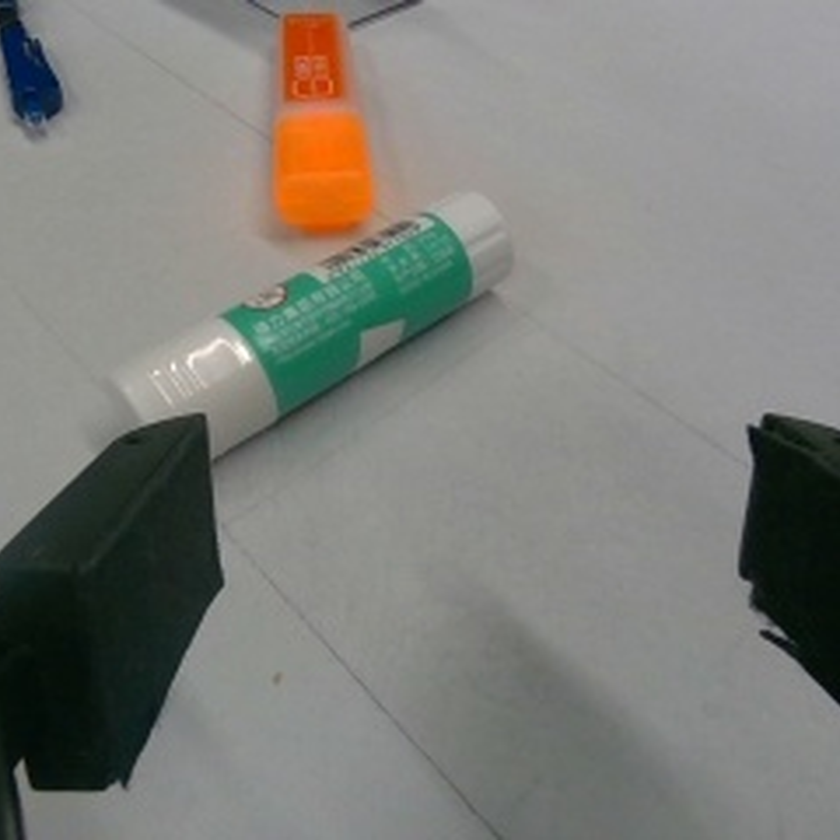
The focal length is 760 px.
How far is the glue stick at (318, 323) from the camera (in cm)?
16.3
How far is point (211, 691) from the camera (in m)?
0.135
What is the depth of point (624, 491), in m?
0.162
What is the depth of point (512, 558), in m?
0.152
